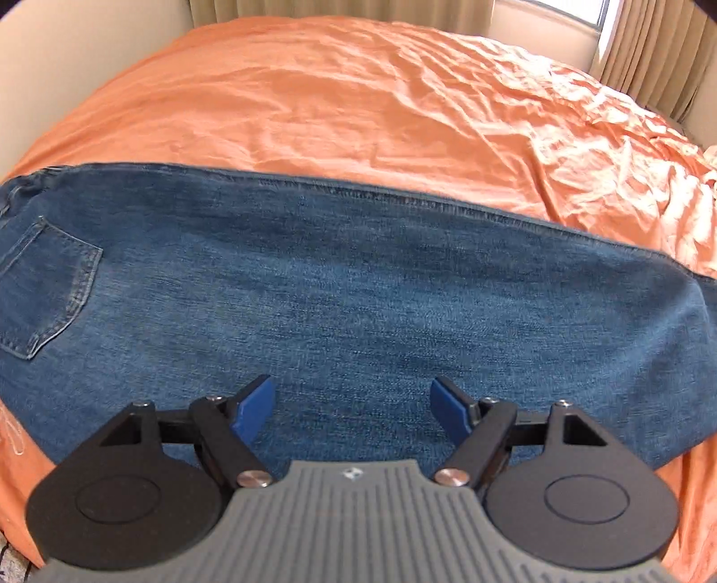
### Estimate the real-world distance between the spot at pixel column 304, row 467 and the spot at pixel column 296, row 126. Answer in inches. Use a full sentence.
As the crow flies, the spot at pixel column 304, row 467 to the spot at pixel column 296, row 126 is 13.6 inches.

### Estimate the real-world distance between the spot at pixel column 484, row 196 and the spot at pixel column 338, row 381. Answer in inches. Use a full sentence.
As the crow flies, the spot at pixel column 484, row 196 to the spot at pixel column 338, row 381 is 8.6 inches.

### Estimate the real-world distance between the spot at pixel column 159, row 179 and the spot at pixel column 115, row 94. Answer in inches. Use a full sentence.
As the crow flies, the spot at pixel column 159, row 179 to the spot at pixel column 115, row 94 is 15.8 inches.

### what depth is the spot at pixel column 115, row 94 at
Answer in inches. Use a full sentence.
The range from the camera to the spot at pixel column 115, row 94 is 14.9 inches.

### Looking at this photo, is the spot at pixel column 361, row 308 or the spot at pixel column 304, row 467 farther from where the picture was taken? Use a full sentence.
Comparing the spot at pixel column 361, row 308 with the spot at pixel column 304, row 467, the object at greater depth is the spot at pixel column 361, row 308.

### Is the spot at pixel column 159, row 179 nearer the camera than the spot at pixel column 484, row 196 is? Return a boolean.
True

